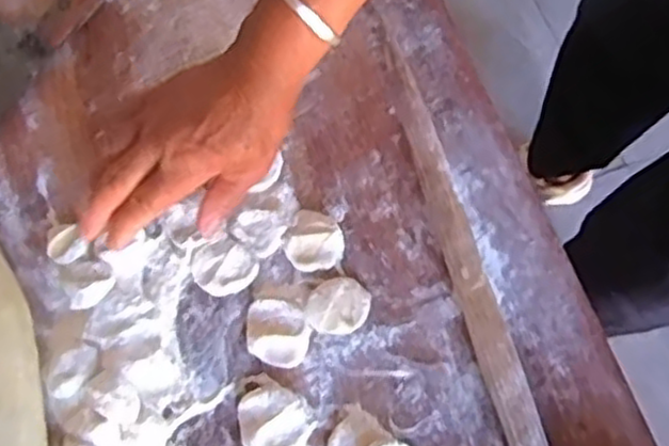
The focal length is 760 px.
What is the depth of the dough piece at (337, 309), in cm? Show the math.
Edge pixels: (304, 306), (371, 306)
Physical size ~ 4.3 cm
Apparent size = 371 - 304 = 67 px
Distance from the camera = focal length * physical size / apparent size = 760 * 4.3 / 67 = 48.8 cm
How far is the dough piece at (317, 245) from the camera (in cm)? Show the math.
Edge pixels: (314, 210), (314, 273)
Physical size ~ 4.1 cm
Apparent size = 273 - 210 = 63 px
Distance from the camera = focal length * physical size / apparent size = 760 * 4.1 / 63 = 49.5 cm
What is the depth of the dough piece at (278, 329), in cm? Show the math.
Edge pixels: (277, 298), (277, 368)
Physical size ~ 4.4 cm
Apparent size = 368 - 298 = 70 px
Distance from the camera = focal length * physical size / apparent size = 760 * 4.4 / 70 = 47.8 cm
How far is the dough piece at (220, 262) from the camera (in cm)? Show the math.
Edge pixels: (189, 265), (259, 265)
Physical size ~ 4.5 cm
Apparent size = 259 - 189 = 70 px
Distance from the camera = focal length * physical size / apparent size = 760 * 4.5 / 70 = 48.9 cm
